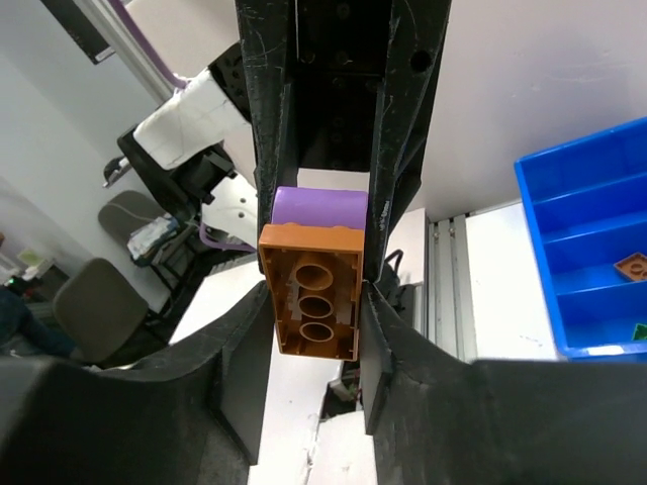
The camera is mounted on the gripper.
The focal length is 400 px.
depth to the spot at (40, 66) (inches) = 84.1
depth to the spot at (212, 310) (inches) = 34.9
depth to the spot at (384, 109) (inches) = 5.6
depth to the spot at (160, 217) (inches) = 101.9
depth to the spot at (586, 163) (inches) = 22.2
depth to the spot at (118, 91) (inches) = 86.0
